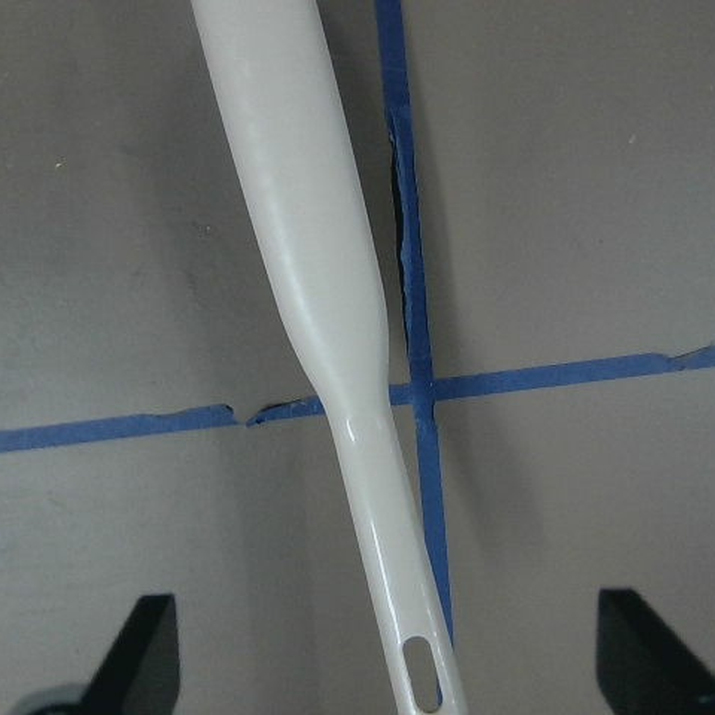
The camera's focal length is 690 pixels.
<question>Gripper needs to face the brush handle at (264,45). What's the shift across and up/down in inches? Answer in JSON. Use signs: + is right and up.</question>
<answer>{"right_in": -1.3, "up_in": 6.0}</answer>
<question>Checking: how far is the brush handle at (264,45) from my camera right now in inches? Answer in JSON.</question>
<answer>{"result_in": 8.6}</answer>
